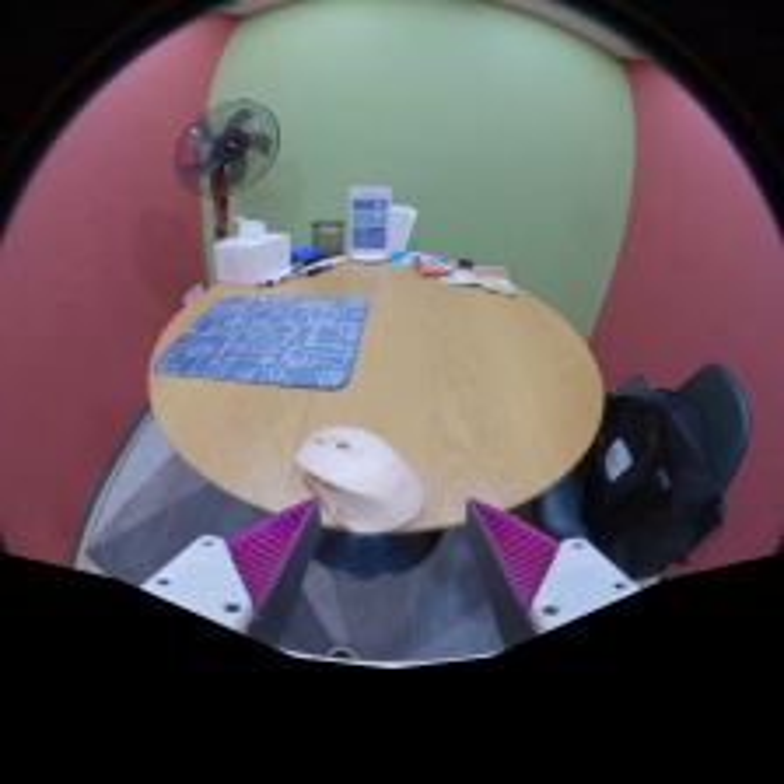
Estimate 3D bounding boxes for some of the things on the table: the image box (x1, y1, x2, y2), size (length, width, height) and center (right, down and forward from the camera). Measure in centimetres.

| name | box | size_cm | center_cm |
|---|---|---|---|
| white computer mouse | [294, 427, 424, 532] | [9.9, 6.2, 4.4] | [-2.8, 7.0, 23.3] |

